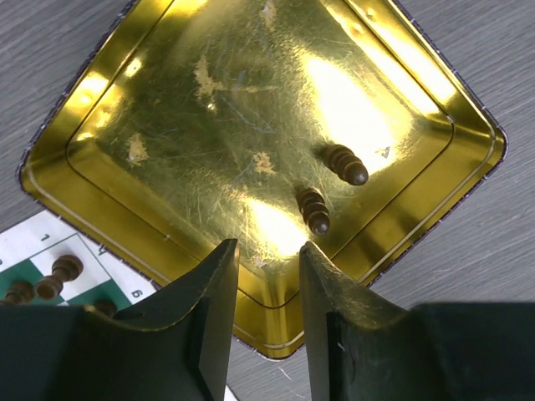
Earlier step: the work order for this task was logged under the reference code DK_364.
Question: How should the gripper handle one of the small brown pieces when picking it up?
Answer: It should close gently around the body of the piece and lift it straight up without disturbing its neighbour.

Question: How far apart are the jaw tips and the shiny gold tray seen at (133, 109)? Use a full sentence.
Answer: The gap between the jaw tips and the shiny gold tray seen at (133, 109) is about 11.6 cm.

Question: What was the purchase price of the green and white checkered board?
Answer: The photo cannot show that.

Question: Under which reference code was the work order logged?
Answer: DK_364

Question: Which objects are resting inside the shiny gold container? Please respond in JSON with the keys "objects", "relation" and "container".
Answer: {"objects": "two small dark brown turned pieces", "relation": "in", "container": "shiny gold tray"}

